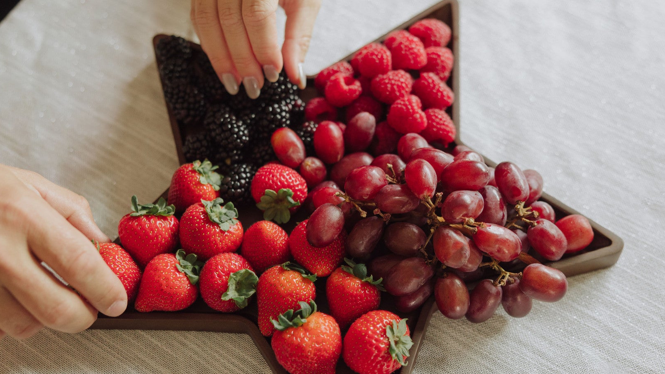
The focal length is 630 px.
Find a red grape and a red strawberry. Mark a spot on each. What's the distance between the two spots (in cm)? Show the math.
Red grape: pixel (464, 176), depth ≈ 31.8 cm
Red strawberry: pixel (307, 344), depth ≈ 30.9 cm
Difference in the image plane ≈ 11.5 cm
Depth difference = 31.8 - 30.9 = 0.9 cm
Straight-line distance = √(difference in the image plane² + depth difference²) = √(11.5² + 0.9²) = 11.5 cm
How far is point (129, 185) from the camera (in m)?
0.422
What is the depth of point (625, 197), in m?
0.408
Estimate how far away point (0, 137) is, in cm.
44.5
